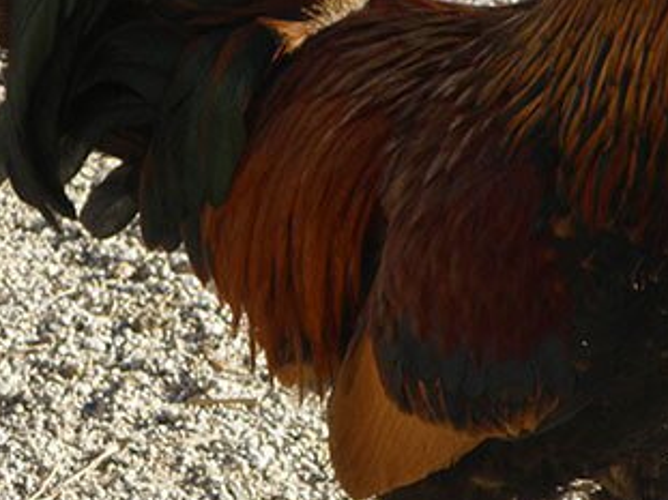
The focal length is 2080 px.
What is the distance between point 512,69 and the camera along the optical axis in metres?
3.37

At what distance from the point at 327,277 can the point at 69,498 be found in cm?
106

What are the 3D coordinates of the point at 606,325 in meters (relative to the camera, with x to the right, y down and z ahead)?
(0.42, 0.12, 3.21)

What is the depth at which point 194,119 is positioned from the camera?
12.7 ft

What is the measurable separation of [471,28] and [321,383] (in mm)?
743

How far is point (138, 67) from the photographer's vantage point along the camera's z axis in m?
3.92

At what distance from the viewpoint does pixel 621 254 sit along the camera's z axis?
3.17m

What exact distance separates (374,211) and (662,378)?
25.2 inches

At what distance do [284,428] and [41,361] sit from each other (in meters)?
0.58

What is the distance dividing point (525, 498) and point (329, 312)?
492mm

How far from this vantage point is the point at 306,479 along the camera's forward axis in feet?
15.1

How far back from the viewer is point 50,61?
3853mm

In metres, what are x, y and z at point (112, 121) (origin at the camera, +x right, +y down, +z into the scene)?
(-0.41, -0.24, 3.99)

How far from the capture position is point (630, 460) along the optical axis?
11.8 ft

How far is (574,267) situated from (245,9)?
97 cm

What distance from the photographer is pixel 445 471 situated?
11.8ft

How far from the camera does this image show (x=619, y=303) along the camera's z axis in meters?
3.20

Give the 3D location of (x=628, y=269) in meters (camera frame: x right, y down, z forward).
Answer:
(0.45, 0.03, 3.17)
